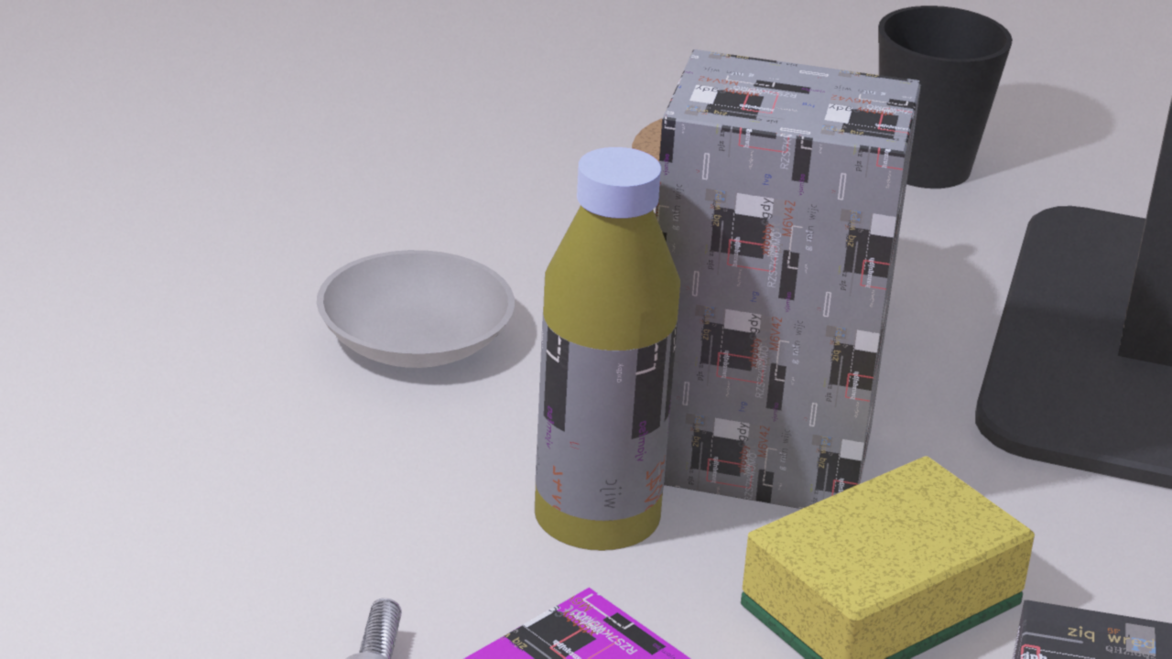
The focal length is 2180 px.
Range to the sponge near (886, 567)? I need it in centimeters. 79.9
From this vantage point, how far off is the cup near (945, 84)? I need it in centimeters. 108.4
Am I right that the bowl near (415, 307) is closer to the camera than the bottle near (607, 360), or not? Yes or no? No
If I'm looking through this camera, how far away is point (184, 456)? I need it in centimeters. 89.6
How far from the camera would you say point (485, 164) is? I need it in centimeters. 112.4
